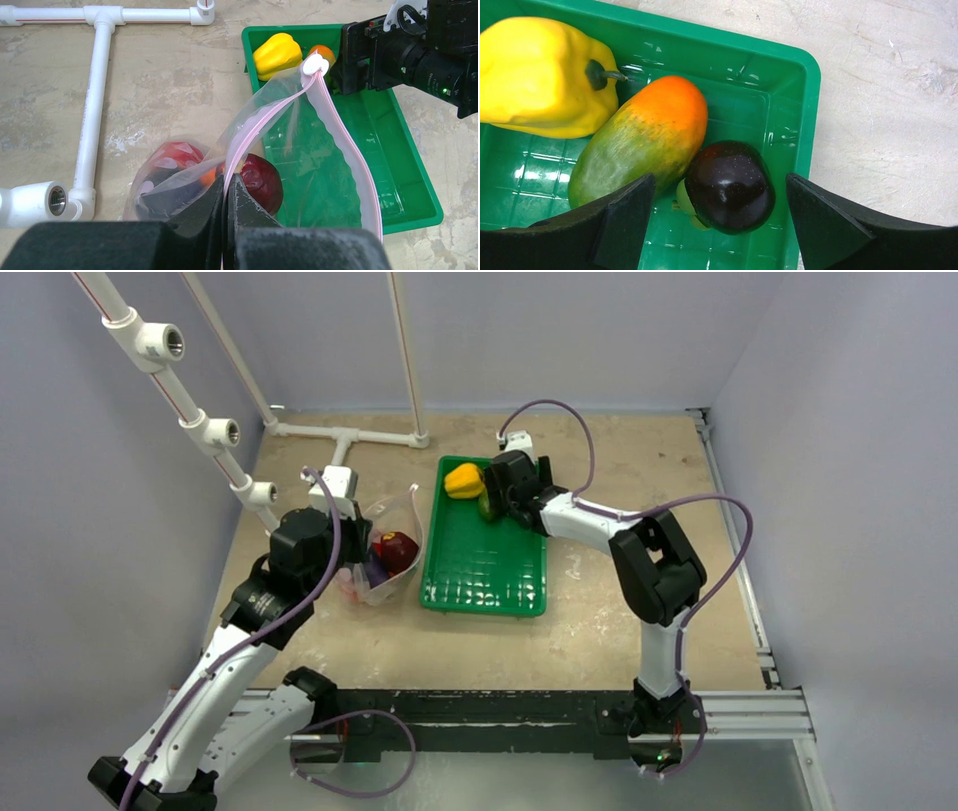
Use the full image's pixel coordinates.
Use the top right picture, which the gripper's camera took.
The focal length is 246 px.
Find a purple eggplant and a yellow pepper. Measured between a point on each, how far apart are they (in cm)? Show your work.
Purple eggplant: at (731, 186), depth ≈ 15.0 cm
Yellow pepper: at (542, 78), depth ≈ 12.9 cm
Gap in the image plane ≈ 11.8 cm
Depth gap = 15.0 - 12.9 = 2.1 cm
Distance = √(gap in the image plane² + depth gap²) = √(11.8² + 2.1²) = 12.0 cm
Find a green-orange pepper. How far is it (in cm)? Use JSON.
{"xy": [643, 141], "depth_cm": 14.9}
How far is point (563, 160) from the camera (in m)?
0.190
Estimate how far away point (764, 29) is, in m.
0.232
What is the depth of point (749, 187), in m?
0.151
